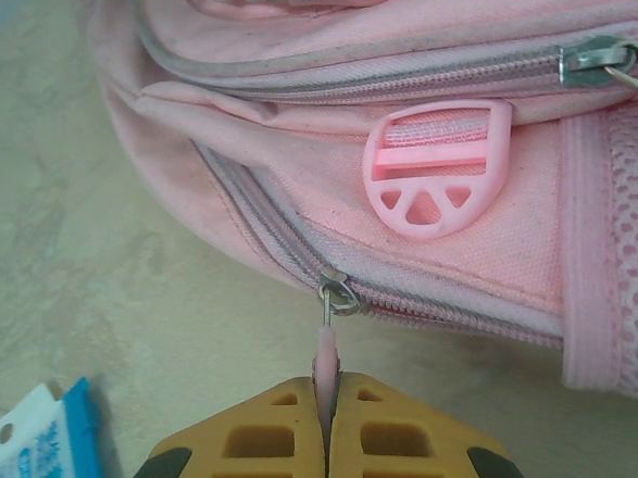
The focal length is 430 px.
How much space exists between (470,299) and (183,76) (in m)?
0.125

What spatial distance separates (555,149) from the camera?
94mm

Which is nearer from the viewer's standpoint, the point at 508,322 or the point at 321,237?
the point at 508,322

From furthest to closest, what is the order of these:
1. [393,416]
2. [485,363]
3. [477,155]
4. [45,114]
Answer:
[45,114] → [485,363] → [477,155] → [393,416]

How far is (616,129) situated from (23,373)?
241 millimetres

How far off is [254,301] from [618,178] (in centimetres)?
11.7

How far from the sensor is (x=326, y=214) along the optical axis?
0.358ft

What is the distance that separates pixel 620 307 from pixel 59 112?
33.6 cm

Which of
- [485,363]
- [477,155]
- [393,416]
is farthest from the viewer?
[485,363]

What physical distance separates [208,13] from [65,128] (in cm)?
17.4

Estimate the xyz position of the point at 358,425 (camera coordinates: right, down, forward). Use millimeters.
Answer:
(6, 31, 70)

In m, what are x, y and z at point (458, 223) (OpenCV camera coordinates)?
(0.030, -0.003, 0.091)

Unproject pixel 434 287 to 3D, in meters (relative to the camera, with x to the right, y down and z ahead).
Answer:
(0.024, 0.010, 0.089)

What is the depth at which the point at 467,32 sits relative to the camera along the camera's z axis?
9.9 centimetres

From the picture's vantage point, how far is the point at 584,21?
0.087m

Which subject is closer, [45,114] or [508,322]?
[508,322]

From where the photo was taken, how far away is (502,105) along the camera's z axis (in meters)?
0.098

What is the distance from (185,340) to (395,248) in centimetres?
10.3

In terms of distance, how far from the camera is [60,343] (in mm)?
194

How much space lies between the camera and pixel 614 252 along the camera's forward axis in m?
0.078

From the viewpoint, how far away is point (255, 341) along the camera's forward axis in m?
0.151

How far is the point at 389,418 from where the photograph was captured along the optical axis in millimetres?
72

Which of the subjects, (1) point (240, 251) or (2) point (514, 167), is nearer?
(2) point (514, 167)
